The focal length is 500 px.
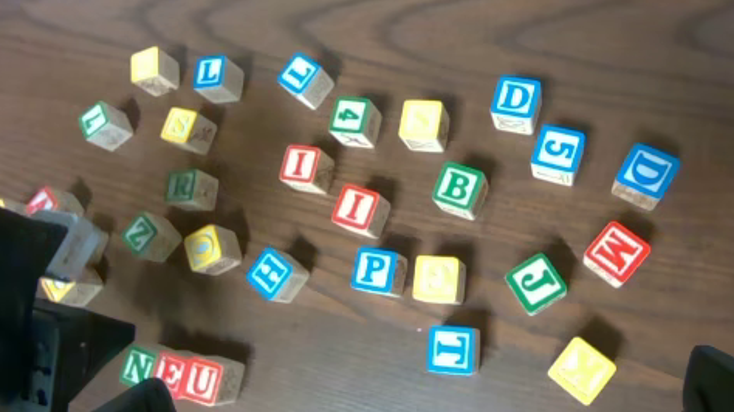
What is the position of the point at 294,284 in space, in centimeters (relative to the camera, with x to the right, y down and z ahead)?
(-5.5, 6.1, 39.4)

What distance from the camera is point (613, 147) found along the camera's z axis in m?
0.348

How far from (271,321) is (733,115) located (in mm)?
374

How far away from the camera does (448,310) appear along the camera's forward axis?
361 millimetres

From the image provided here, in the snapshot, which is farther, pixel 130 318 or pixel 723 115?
pixel 130 318

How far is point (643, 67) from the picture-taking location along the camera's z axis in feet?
1.166

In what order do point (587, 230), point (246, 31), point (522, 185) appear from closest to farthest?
point (587, 230) < point (522, 185) < point (246, 31)

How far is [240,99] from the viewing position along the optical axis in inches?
18.99

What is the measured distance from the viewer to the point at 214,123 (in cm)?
47.9

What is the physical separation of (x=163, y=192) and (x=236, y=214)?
3.38 inches

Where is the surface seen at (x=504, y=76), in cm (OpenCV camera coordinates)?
(10.9, -10.3, 39.4)

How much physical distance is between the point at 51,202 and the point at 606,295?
487mm

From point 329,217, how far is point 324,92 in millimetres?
111

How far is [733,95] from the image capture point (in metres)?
0.328

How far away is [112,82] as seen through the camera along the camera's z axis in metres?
0.550

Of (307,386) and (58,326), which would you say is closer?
(58,326)

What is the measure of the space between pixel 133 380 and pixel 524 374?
30.2cm

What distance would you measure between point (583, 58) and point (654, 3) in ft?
0.217

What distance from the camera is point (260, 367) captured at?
1.327 ft

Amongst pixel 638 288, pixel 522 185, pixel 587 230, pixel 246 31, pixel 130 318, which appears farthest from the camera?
pixel 246 31

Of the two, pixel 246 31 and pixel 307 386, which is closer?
pixel 307 386

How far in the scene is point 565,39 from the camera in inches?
15.09

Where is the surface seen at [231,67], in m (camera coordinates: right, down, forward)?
(-0.121, -0.125, 0.470)
